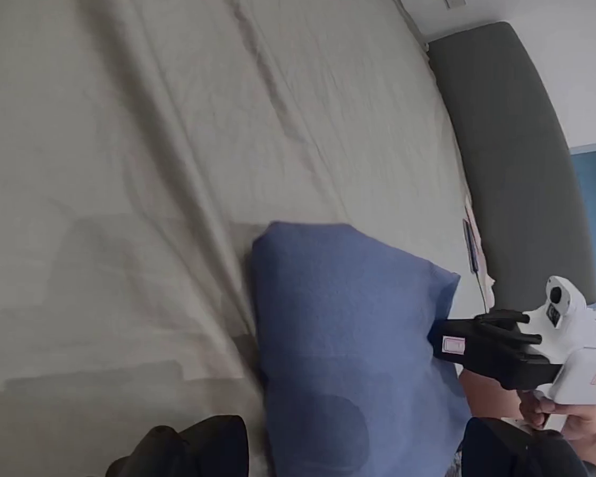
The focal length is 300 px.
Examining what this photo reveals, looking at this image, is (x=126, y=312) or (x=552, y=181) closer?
(x=126, y=312)

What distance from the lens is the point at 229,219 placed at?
0.127 meters

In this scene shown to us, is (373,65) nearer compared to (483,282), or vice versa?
(373,65)

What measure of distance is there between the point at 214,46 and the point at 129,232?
10.8cm

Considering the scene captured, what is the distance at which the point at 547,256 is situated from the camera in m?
0.897

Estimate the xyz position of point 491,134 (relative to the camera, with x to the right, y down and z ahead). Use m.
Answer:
(0.811, -0.494, 1.094)

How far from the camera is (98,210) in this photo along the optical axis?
85mm

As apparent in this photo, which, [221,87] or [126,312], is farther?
[221,87]

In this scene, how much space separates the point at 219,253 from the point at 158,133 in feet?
0.175

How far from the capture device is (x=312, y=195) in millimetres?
182

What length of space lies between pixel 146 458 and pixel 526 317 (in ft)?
0.975

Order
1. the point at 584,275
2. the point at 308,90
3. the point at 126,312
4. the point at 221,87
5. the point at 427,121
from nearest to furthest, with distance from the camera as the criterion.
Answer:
the point at 126,312 → the point at 221,87 → the point at 308,90 → the point at 427,121 → the point at 584,275

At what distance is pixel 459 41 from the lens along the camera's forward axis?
4.017 ft

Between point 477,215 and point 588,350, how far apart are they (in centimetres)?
109.4

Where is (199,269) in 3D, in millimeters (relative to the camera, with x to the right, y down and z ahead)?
(-38, 11, 113)

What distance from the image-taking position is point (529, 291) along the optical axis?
0.925m

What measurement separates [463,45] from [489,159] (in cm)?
67.7

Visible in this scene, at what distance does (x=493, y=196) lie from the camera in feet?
3.505

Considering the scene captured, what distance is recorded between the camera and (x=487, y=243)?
1062 mm

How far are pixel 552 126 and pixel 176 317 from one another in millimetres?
1465

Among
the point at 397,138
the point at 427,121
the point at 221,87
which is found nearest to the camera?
the point at 221,87

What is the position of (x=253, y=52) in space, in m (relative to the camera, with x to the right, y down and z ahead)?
(-0.031, -0.112, 0.163)

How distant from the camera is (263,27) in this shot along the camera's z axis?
0.178 m
